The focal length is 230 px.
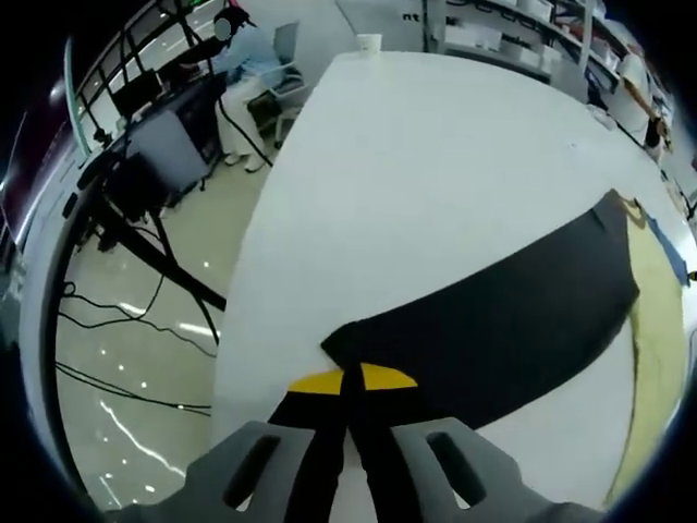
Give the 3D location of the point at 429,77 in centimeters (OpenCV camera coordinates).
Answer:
(16.5, -39.6, 36.4)

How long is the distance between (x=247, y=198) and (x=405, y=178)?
1.450m

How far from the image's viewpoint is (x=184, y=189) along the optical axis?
5.079 ft

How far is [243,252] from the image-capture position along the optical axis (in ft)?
0.595

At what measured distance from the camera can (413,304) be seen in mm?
142

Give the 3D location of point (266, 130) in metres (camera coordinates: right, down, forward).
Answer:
(-0.777, -1.169, 1.729)

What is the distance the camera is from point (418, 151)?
222 millimetres

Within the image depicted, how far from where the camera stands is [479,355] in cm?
12.0

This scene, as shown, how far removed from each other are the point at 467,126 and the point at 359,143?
0.512 ft

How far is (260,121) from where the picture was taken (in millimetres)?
1534

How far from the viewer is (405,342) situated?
0.131 metres

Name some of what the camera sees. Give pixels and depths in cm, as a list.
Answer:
- white table [436, 165]: 21.0 cm
- dark garment [512, 320]: 12.7 cm

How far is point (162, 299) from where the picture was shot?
3.539ft

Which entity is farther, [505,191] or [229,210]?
[229,210]

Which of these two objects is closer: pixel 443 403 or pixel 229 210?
pixel 443 403

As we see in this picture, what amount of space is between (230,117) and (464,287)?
72.01 inches

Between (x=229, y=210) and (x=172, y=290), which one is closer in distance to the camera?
(x=172, y=290)

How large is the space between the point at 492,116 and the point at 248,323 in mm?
425
